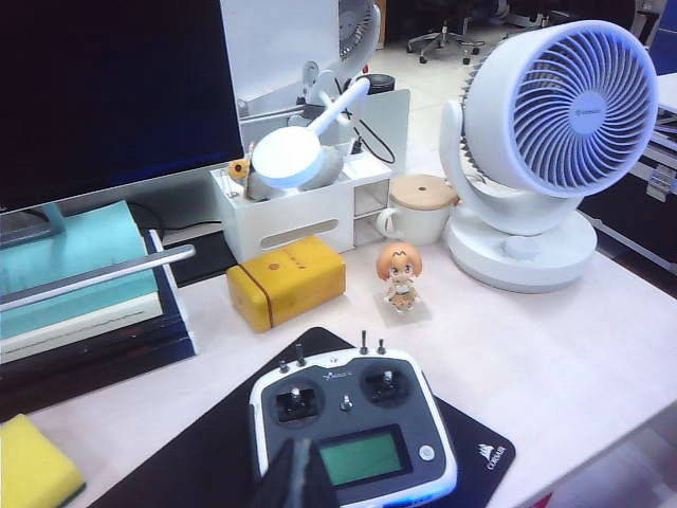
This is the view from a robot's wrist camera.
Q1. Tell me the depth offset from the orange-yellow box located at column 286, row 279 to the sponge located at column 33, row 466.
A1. About -6.6 in

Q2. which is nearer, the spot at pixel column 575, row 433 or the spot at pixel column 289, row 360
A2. The spot at pixel column 575, row 433

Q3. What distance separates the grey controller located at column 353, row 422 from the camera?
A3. About 17.2 in

